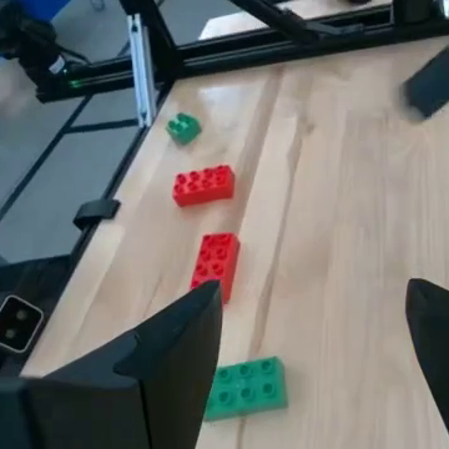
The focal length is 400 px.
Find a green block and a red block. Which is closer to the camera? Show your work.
Green block: at (248, 388), depth ≈ 27.9 cm
Red block: at (206, 185), depth ≈ 42.3 cm
Comparison: 27.9 < 42.3
Closer: green block
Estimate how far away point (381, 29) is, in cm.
51.5
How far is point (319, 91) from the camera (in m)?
0.502
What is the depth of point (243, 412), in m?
0.283
